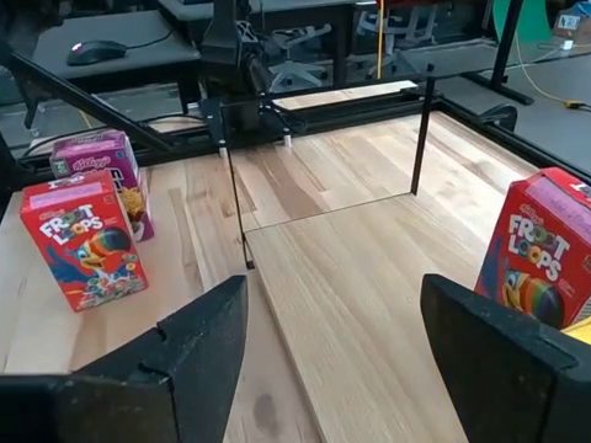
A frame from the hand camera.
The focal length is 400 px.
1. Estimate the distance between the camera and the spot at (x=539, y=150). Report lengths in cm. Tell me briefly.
The depth is 59.2 cm.
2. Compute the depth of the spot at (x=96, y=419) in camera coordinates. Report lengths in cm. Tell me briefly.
Somewhere near 4.1 cm.
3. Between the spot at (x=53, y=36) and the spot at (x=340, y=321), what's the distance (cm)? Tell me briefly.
My estimate is 124.1 cm.
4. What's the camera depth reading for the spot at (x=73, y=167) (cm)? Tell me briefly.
Maybe 41.0 cm.
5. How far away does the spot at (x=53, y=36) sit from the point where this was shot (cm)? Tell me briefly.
The spot at (x=53, y=36) sits about 113.0 cm away.
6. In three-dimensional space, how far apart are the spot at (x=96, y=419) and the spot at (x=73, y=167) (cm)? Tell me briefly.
roughly 43.1 cm
